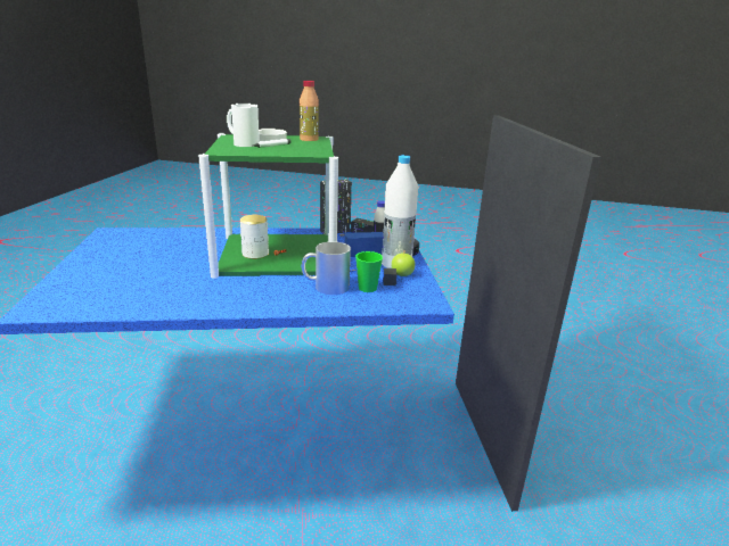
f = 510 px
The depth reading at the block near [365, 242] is 1.5 m.
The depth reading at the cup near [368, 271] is 1.3 m.
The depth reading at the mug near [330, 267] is 1.2 m.
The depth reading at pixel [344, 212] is 1.7 m.
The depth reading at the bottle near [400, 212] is 1.4 m.
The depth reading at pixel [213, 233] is 1.3 m.
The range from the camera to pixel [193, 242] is 1.6 m.
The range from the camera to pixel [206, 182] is 1.2 m.
